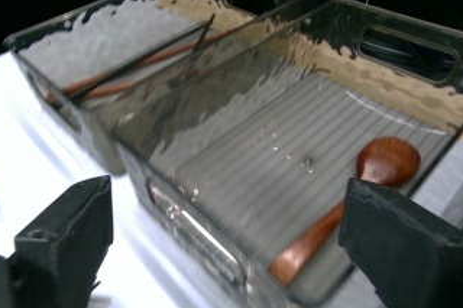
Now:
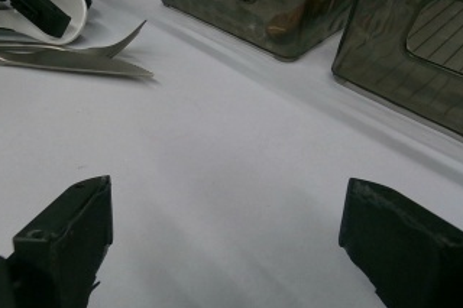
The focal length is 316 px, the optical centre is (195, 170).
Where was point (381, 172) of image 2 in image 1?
out of view
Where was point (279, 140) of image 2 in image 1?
out of view
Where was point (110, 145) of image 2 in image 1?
out of view
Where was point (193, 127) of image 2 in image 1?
out of view
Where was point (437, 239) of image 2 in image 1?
on the gripper
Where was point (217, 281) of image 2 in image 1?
out of view
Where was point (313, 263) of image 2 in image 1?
out of view
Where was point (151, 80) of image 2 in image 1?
out of view
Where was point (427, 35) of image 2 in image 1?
hidden
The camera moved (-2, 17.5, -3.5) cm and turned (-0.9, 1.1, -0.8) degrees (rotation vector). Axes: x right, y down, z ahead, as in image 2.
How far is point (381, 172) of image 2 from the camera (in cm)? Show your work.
In image 1: out of view, so can't triangulate
Estimated depth ≈ 15.8 cm
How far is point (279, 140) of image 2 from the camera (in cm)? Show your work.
In image 1: out of view, so can't triangulate
Estimated depth ≈ 17.6 cm
